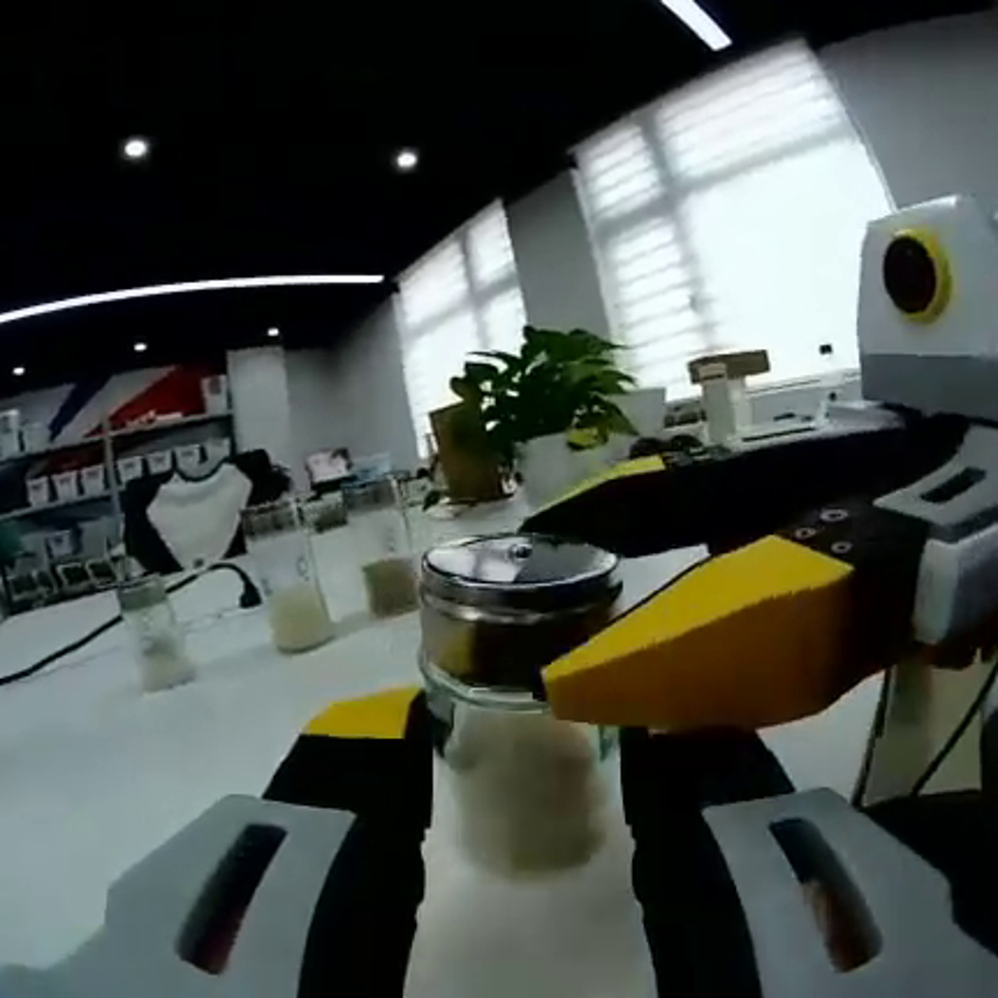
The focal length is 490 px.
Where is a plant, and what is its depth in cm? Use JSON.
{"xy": [556, 385], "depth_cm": 92.4}
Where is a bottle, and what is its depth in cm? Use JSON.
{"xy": [279, 549], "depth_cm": 33.6}
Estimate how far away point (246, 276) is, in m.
3.061
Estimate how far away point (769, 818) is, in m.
0.049
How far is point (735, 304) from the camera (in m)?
2.159
